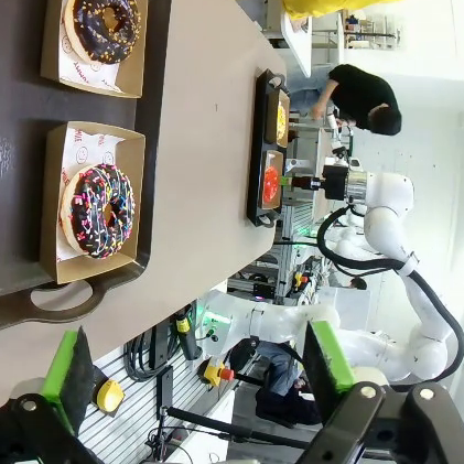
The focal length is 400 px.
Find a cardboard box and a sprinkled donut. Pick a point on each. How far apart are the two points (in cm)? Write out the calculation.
Cardboard box: pixel (76, 268), depth ≈ 37.5 cm
Sprinkled donut: pixel (98, 187), depth ≈ 36.8 cm
Difference across the image ≈ 8.2 cm
Depth difference = 37.5 - 36.8 = 0.7 cm
Distance = √(difference across the image² + depth difference²) = √(8.2² + 0.7²) = 8.2 cm
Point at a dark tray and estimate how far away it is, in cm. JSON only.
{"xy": [2, 108], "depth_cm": 29.6}
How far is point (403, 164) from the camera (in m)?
4.513
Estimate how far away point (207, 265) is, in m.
0.754
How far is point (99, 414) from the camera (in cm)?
71.3
